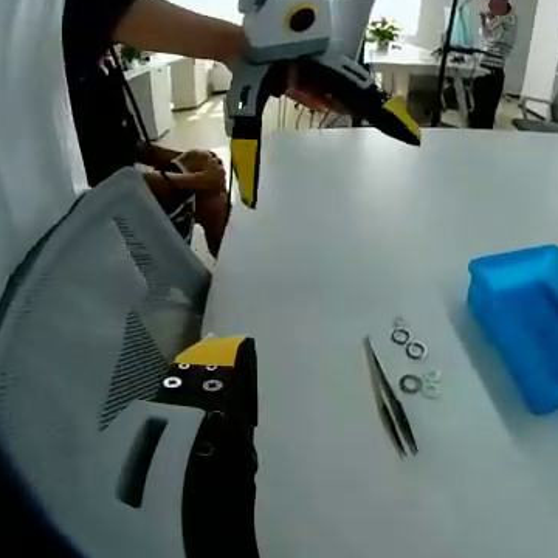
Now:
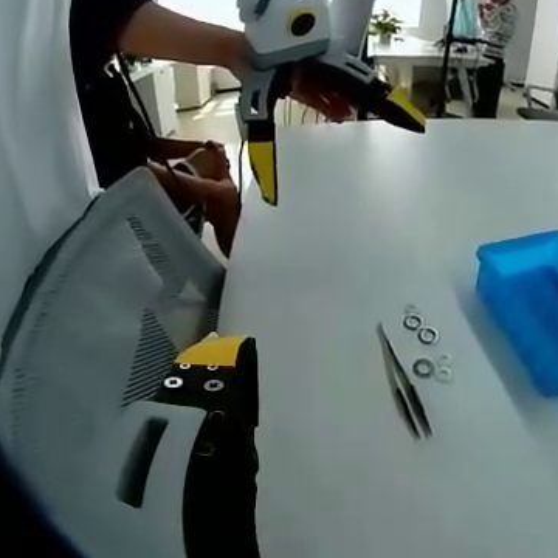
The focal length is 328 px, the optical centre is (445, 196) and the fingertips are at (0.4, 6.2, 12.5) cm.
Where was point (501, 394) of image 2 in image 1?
[490, 411]
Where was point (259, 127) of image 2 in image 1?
[245, 124]
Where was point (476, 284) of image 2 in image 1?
[467, 298]
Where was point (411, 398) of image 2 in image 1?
[398, 414]
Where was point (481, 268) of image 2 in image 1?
[472, 282]
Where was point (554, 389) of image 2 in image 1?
[544, 407]
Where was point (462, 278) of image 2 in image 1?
[453, 292]
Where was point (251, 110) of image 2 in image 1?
[239, 105]
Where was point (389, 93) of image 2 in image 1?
[385, 101]
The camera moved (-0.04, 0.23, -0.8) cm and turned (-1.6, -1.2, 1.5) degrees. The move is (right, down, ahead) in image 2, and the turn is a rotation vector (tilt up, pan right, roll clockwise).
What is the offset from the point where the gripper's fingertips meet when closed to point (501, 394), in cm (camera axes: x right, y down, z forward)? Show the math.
In image 1: (490, 411)
Lens distortion: too large to triangulate
Estimated depth ≈ 24.3 cm
Right of the camera ≈ 4.8 cm
Down from the camera ≈ 17.1 cm
From the fingertips = (right, down, depth) − fingertips = (4.8, 17.1, 24.3) − (0.4, 6.2, 12.5) = (4.4, 10.9, 11.8) cm
Between the fingers? no
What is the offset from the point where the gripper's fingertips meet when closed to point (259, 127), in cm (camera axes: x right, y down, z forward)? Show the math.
In image 1: (245, 124)
Lens distortion: too large to triangulate
Estimated depth ≈ 24.0 cm
Right of the camera ≈ -15.6 cm
Down from the camera ≈ -5.8 cm
From the fingertips = (right, down, depth) − fingertips = (-15.6, -5.8, 24.0) − (0.4, 6.2, 12.5) = (-16.0, -12.0, 11.5) cm
Between the fingers? no
